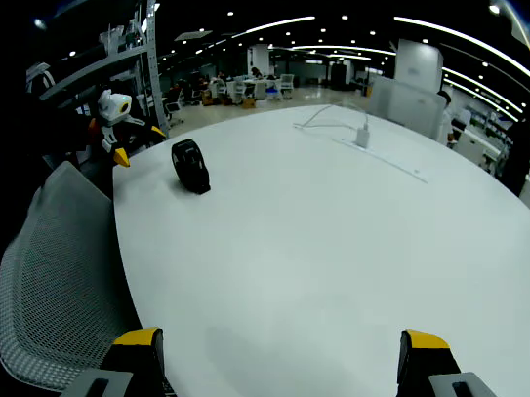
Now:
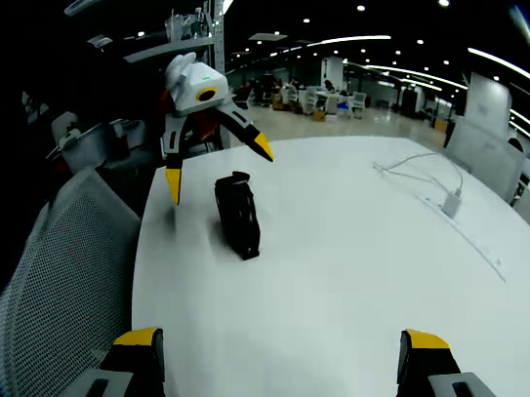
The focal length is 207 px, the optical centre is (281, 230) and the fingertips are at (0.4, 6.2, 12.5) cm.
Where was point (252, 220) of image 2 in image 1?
[201, 167]
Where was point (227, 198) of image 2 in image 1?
[181, 154]
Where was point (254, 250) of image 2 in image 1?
[206, 186]
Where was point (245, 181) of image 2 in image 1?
[192, 141]
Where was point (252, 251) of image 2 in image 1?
[205, 186]
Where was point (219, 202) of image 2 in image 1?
[175, 159]
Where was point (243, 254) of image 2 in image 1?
[198, 191]
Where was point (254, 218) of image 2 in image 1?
[203, 165]
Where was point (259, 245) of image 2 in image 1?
[209, 183]
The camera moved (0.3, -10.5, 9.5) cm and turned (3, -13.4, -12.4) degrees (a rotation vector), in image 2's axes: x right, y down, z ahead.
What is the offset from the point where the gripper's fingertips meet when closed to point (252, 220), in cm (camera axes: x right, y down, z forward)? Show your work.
Match in image 1: (201, 167)
Lens distortion: too large to triangulate
Depth ≈ 26.3 cm
Right of the camera = (x - centre x) · depth / focal length = (252 - 281) · 26.3 / 207 = -3.7 cm
Down from the camera = (y - centre y) · depth / focal length = (220 - 230) · 26.3 / 207 = -1.3 cm
Offset = (right, down, depth) - fingertips = (-3.7, -1.3, 26.3) - (0.4, 6.2, 12.5) = (-4.1, -7.5, 13.8) cm
Would the fingertips close on that exact spot? no
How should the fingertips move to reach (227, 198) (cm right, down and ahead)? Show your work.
Match in image 1: (181, 154)
Lens distortion: too large to triangulate
Depth ≈ 25.5 cm
Right of the camera ≈ -6.9 cm
Down from the camera ≈ -4.1 cm
Offset = (right, down, depth) - fingertips = (-6.9, -4.1, 25.5) - (0.4, 6.2, 12.5) = (-7.3, -10.3, 13.0) cm
Would the fingertips close on that exact spot? no
